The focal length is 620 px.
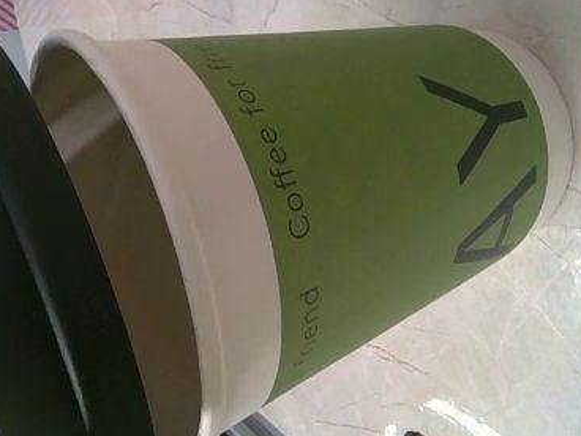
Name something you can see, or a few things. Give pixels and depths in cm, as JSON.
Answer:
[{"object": "coffee cup", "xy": [374, 221], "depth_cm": 11.0}]

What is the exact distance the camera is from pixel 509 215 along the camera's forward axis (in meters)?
0.143

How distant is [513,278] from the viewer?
181 millimetres

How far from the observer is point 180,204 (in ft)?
0.281

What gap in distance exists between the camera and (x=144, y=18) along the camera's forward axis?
34.4 centimetres

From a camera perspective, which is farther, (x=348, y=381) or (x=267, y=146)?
(x=348, y=381)

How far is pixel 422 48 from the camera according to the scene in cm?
13.6

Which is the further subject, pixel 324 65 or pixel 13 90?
pixel 324 65

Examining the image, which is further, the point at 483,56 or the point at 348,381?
the point at 348,381

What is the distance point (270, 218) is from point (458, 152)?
4.8 centimetres

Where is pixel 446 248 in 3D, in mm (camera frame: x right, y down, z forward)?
(31, 6, 128)

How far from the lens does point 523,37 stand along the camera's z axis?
0.520ft

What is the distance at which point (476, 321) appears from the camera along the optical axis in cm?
19.8

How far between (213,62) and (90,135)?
31 mm

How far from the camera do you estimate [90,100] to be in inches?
4.64

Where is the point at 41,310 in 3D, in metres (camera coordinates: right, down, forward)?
(-0.034, 0.013, 0.082)

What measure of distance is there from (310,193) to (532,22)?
89 millimetres

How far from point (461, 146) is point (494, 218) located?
2.2 centimetres
